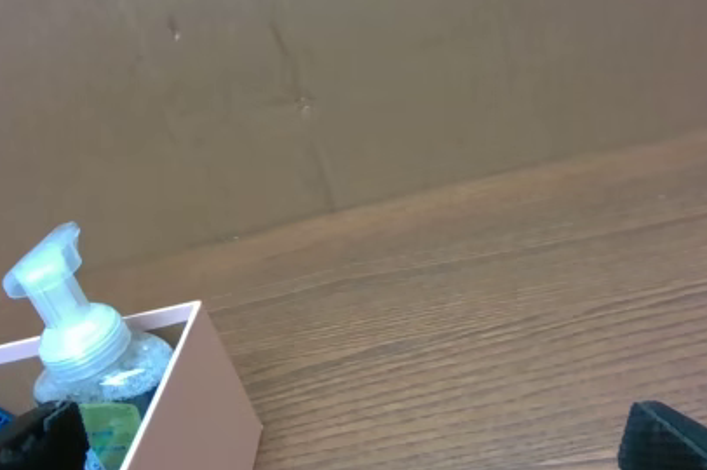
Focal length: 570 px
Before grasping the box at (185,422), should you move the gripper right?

nope

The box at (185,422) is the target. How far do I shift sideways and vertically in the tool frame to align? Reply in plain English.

The sideways and vertical offset from the gripper's axis to the box at (185,422) is 7.9 centimeters to the left and 13.1 centimeters down.

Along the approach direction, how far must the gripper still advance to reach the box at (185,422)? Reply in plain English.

The remaining forward travel before the fingers are even with the box at (185,422) is 14.0 centimeters.

